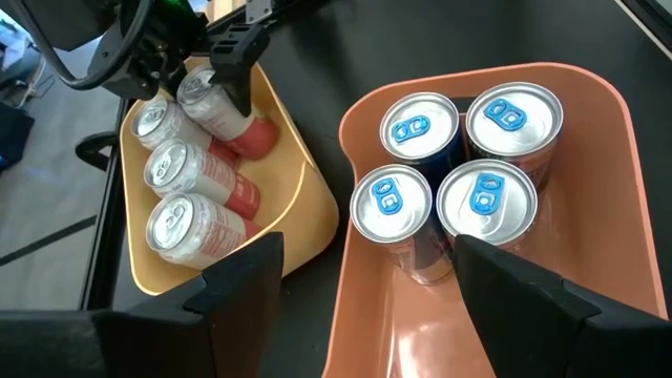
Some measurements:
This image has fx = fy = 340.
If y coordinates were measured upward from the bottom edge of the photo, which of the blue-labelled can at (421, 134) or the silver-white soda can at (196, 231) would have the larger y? the blue-labelled can
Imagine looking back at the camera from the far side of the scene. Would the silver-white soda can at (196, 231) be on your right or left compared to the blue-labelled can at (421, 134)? right
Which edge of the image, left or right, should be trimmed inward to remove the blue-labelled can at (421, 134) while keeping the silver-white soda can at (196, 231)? right
